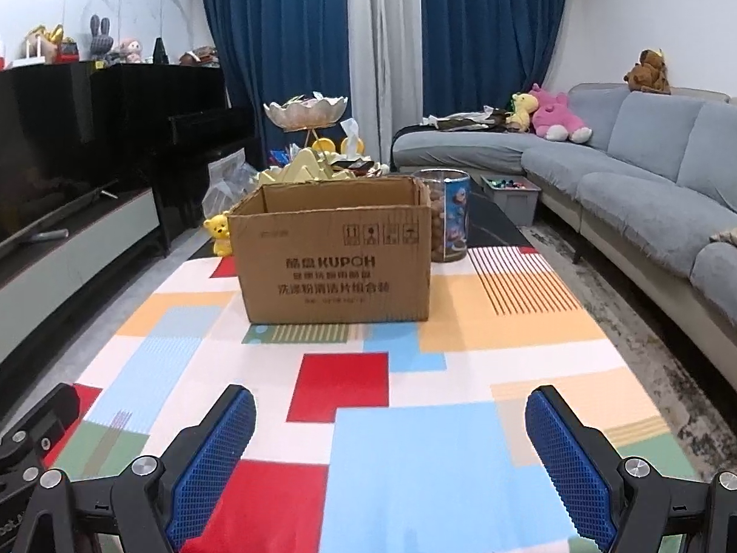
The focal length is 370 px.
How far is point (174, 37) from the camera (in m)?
2.099
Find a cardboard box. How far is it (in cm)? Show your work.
Position in the image: (326, 251)
Endpoints: (234, 255), (429, 247)
Apparent span = √((429 - 234)² + (255 - 247)²) = 195 px
Real span ≈ 22.8 cm
Distance from the camera = focal length · real span / apparent span = 370 · 22.8 / 195 = 43.3 cm
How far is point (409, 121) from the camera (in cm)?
270.9
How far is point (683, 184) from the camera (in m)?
1.268
